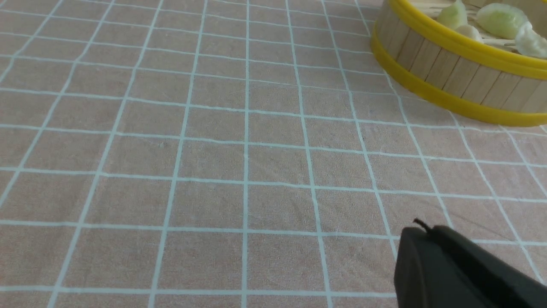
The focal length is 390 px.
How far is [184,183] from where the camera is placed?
0.850 ft

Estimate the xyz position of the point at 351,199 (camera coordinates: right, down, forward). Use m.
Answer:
(0.053, 0.029, 0.273)

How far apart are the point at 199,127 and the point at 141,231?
0.326 feet

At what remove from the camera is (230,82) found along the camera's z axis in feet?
1.124

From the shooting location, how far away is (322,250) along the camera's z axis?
24.0 centimetres

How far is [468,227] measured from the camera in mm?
272

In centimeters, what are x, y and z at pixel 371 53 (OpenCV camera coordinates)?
(10.4, -11.5, 42.4)

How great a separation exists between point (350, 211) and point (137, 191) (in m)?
0.142

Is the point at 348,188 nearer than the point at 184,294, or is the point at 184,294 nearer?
the point at 184,294

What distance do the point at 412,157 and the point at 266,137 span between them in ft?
0.396

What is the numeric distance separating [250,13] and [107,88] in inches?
7.99

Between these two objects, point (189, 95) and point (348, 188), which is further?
point (189, 95)

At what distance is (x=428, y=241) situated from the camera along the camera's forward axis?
0.342 ft

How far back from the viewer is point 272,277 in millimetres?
223

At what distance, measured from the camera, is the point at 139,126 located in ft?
0.949

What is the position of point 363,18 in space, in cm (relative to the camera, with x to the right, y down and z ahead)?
(10.8, -17.4, 48.2)

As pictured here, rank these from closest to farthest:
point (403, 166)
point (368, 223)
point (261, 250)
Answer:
point (261, 250) < point (368, 223) < point (403, 166)

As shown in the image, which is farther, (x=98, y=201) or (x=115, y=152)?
(x=115, y=152)

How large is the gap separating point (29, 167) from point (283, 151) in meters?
0.171

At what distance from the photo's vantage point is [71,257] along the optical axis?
0.212 m

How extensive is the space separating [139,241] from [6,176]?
9.7 centimetres

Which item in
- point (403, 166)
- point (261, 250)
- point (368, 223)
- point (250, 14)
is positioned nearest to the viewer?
point (261, 250)

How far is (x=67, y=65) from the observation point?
1.068ft
